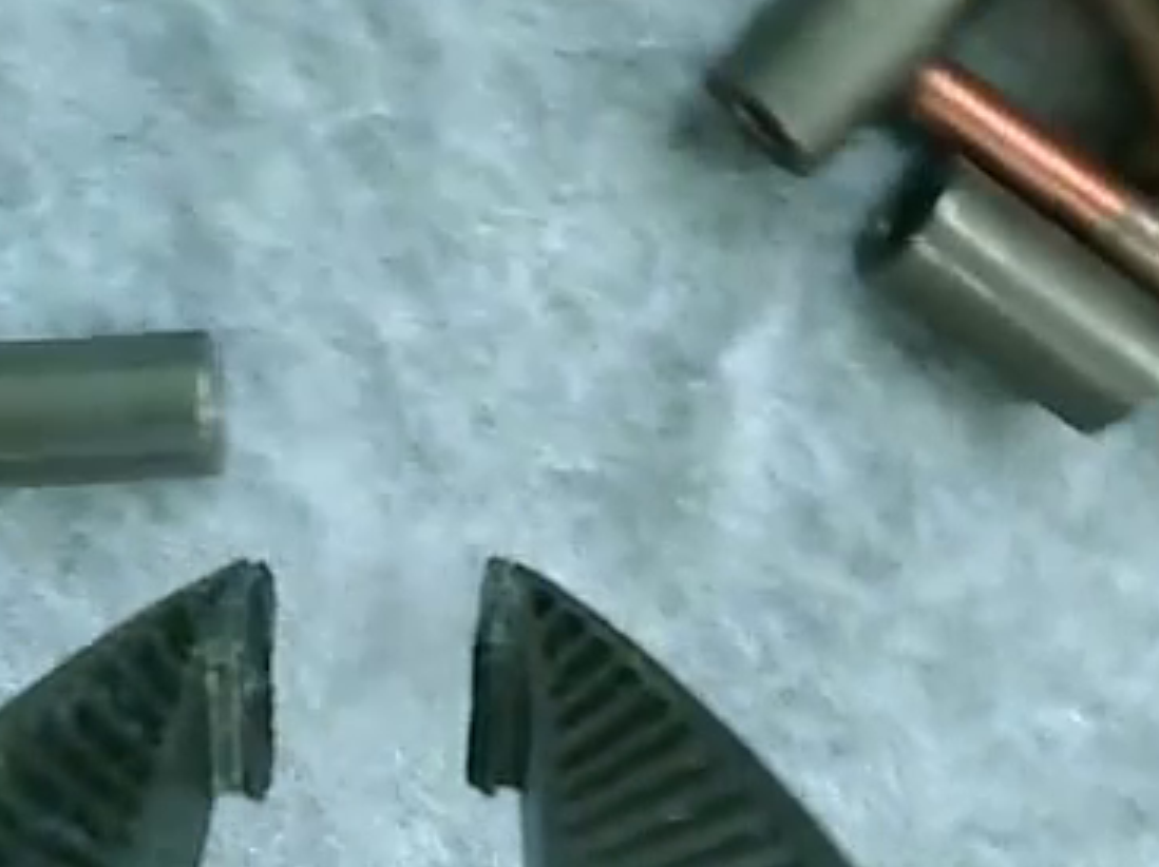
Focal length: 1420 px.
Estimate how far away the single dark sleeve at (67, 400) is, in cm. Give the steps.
True size ≈ 1.7 cm
Opposite edges: (64, 340), (72, 485)
Size in pixels = √((72 − 64)² + (485 − 340)²) = 145 px
Depth = focal length × true size / size in pixels = 1420 × 1.7 / 145 = 16.6 cm
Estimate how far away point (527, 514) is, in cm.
18.0
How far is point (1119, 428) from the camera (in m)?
0.177
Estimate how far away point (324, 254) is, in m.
0.175
